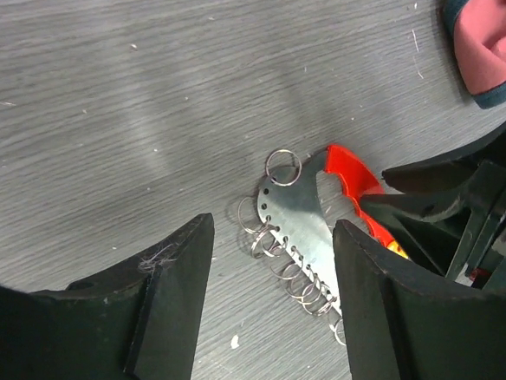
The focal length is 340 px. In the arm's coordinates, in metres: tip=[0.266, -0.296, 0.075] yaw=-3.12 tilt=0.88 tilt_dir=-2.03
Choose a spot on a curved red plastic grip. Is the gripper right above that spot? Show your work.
Curved red plastic grip: pixel (359, 182)
Going straight down, the gripper lands at: (221, 200)
Error right in the picture ≈ 0.102 m
Error up in the picture ≈ 0.006 m
Picture right, in the arm's axes = (cos(yaw), sin(yaw)) = (cos(-3.12), sin(-3.12)) = (-1.000, -0.022)
Picture up, in the arm's axes = (-sin(yaw), cos(yaw)) = (0.022, -1.000)
Move = error right × picture right + error up × picture up = 0.102 × (-1.000, -0.022) + 0.006 × (0.022, -1.000) = (-0.102, -0.008) m
Target = tip + move = (0.266, -0.296) + (-0.102, -0.008) = (0.164, -0.304) m
Length of the move = √((-0.102)² + (-0.008)²) = 0.102 m
Lined up (within 0.02 m)? 0.102 ≥ 0.02, so no
